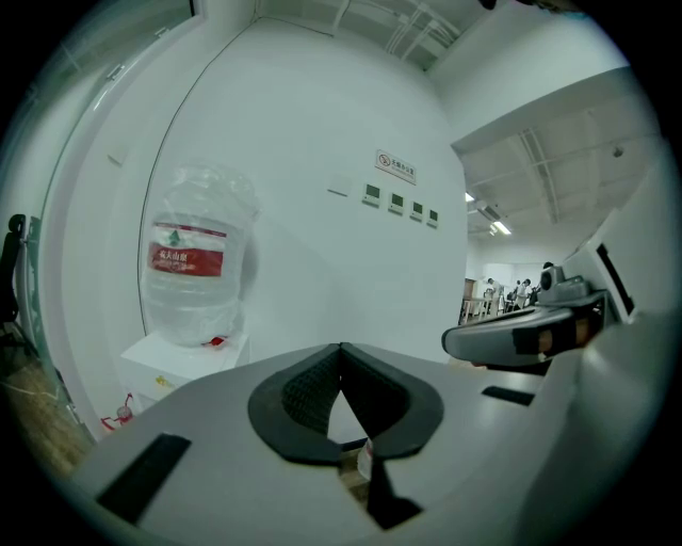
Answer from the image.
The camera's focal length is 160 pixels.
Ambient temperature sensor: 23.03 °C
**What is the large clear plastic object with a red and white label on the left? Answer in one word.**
Jug

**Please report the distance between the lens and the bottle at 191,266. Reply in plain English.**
The estimated depth of the bottle at 191,266 from the camera is 25 centimeters.

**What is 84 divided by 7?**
It is 12.

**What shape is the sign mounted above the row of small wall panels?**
The sign is rectangular.

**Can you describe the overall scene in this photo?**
A gripper with dark jaws points toward a white wall in an indoor space, seen through a wide fisheye lens. On the left, a large clear water jug sits upside down on a white stand, and small panels and a sign are mounted on the wall. On the right, the view opens into a bright room with people in the distance.

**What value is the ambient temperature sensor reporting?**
23.03 °C

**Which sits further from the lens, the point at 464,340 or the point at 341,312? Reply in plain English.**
Given the point at 341,312 and the point at 464,340, the farther one from the lens is the point at 341,312.

